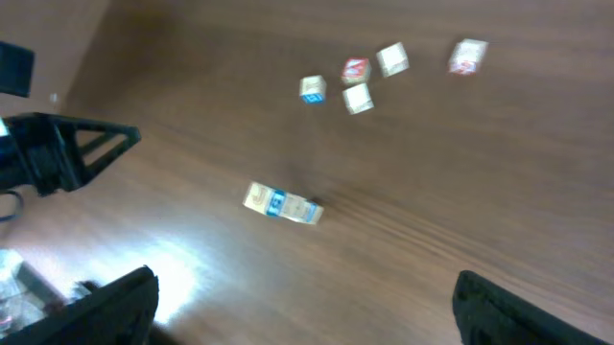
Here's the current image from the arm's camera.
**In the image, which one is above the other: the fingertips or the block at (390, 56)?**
the block at (390, 56)

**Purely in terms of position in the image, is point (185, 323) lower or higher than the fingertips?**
lower

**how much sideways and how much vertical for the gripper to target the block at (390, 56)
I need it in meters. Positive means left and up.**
[-0.125, 0.036]

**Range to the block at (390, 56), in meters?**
0.458

